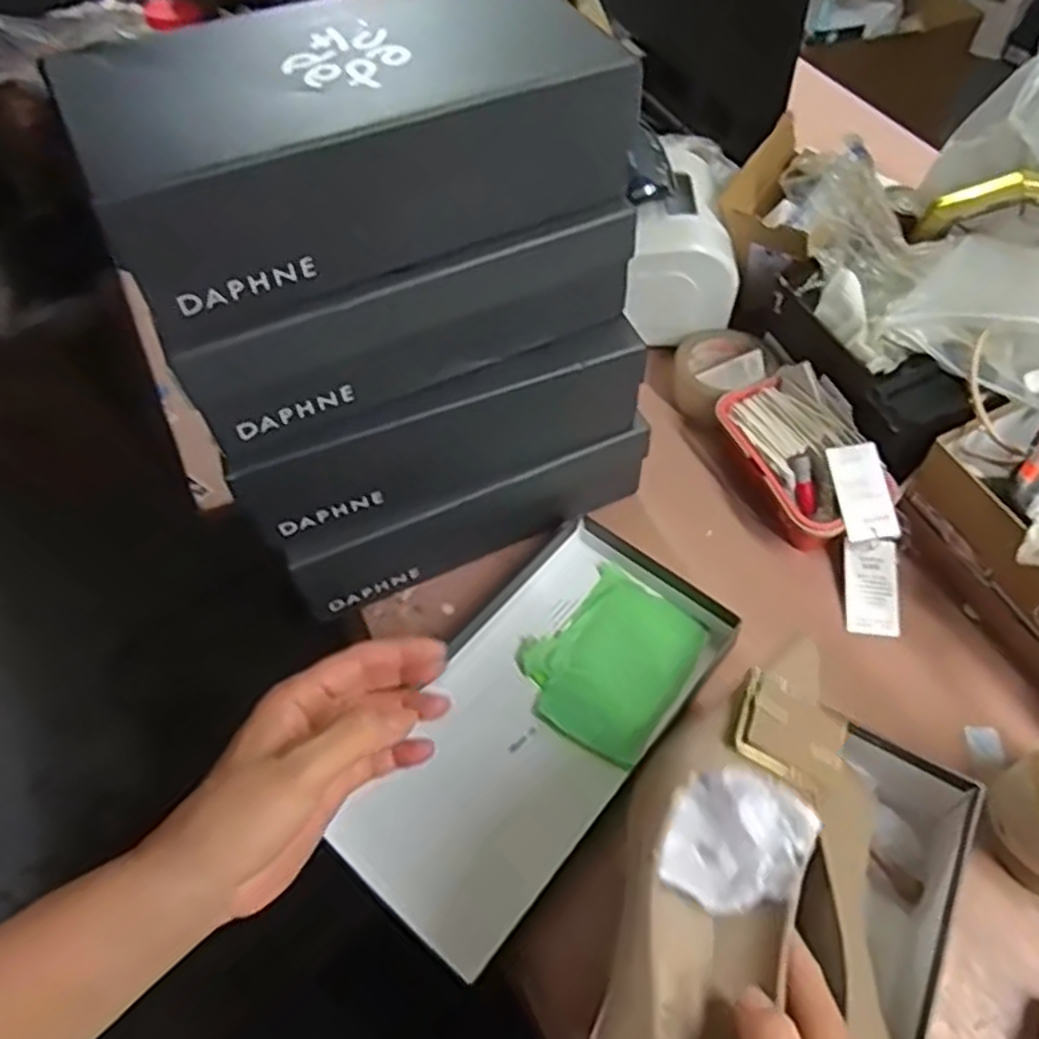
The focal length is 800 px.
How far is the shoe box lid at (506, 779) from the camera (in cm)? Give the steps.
Edge pixels: (654, 560), (387, 910)
Actual size ≈ 32.4 cm
Apparent size = sqrt((654 - 387)^2 + (910 - 560)^2) = 440 px
Distance from the camera = focal length * actual size / apparent size = 800 * 32.4 / 440 = 58.9 cm
